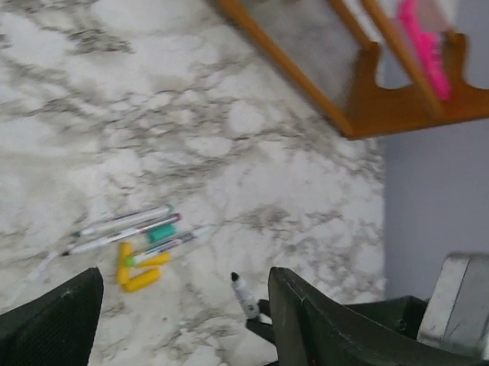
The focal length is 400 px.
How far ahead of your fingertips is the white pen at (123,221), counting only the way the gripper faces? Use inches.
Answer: approximately 6.9in
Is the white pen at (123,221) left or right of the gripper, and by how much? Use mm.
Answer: left by 71mm
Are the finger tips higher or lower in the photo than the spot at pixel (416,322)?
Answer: higher
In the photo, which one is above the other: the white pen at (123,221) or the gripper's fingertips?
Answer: the white pen at (123,221)
